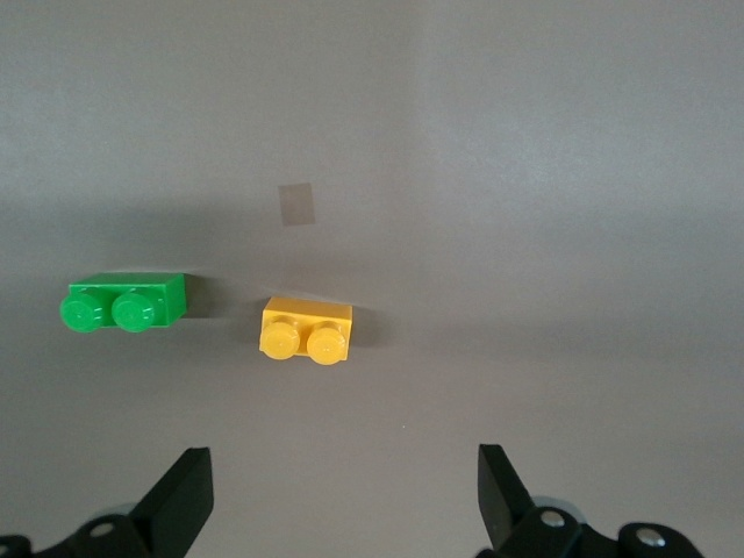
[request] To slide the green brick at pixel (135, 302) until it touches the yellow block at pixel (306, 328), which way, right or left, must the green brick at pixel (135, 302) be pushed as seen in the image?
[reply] Right.
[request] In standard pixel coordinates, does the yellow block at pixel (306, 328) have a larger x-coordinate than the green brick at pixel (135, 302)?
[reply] Yes.
